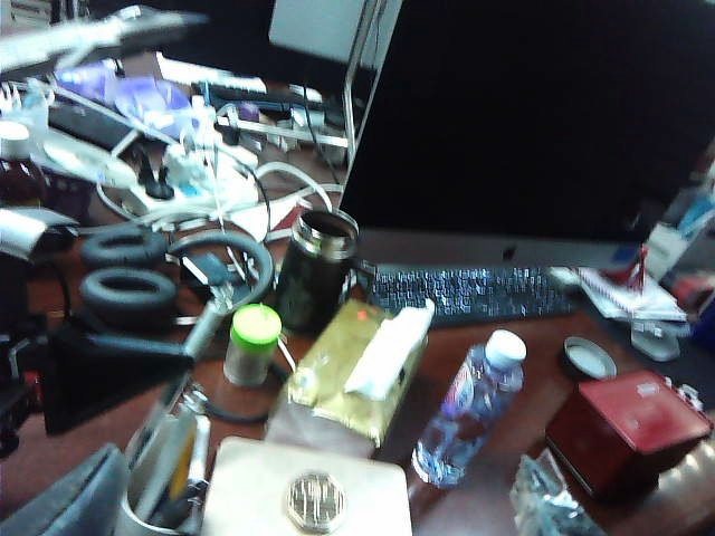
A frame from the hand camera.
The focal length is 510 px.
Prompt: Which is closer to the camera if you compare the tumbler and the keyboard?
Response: Should be the tumbler.

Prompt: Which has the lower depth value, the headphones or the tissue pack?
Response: The tissue pack.

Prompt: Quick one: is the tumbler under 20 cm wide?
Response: yes

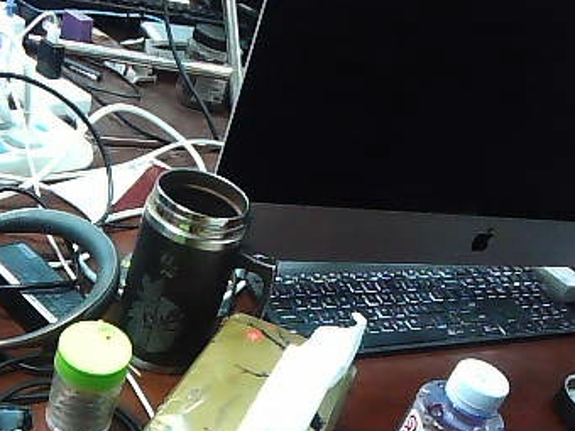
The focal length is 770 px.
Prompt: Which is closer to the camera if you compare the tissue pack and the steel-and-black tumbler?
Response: Should be the tissue pack.

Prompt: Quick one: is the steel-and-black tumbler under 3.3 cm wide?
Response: no

